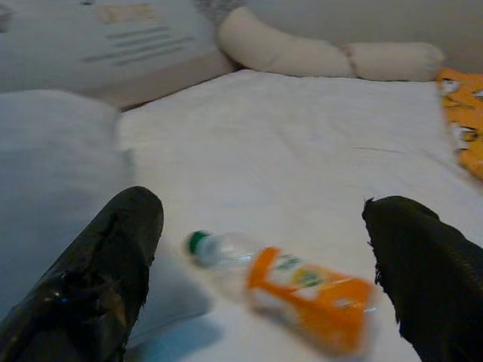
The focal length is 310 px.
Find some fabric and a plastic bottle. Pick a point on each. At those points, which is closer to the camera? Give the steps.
Fabric: pixel (321, 58), depth ≈ 99.0 cm
Plastic bottle: pixel (326, 303), depth ≈ 23.0 cm
Compare the depths: 23.0 < 99.0
Answer: plastic bottle
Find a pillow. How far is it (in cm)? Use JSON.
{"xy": [415, 62], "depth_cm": 89.8}
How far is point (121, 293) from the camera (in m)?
0.067
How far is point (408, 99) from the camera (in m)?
0.774
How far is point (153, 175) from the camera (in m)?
0.498
